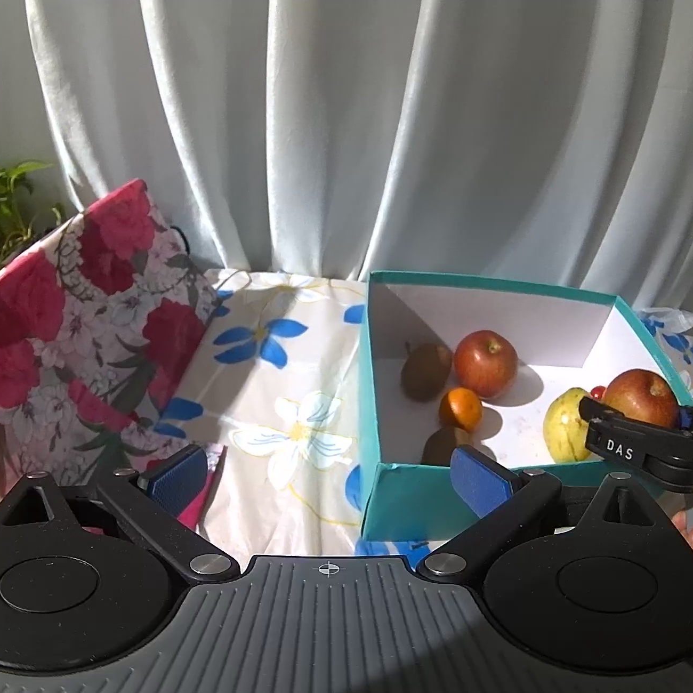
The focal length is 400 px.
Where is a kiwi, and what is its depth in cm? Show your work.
Location: (424, 370)
Opposite edges: (416, 401), (435, 342)
Size in pixels = sqrt((435 - 416)^2 + (401 - 342)^2) = 62 px
Physical size ≈ 6.2 cm
Distance = focal length * physical size / size in pixels = 400 * 6.2 / 62 = 40.0 cm
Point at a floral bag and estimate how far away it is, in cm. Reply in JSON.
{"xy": [39, 341], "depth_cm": 26.2}
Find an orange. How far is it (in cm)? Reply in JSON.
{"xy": [461, 410], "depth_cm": 32.8}
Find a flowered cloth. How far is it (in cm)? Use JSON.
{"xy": [295, 373], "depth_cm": 40.7}
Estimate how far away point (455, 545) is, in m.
0.07
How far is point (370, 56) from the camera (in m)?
0.34
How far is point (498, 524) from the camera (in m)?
0.07
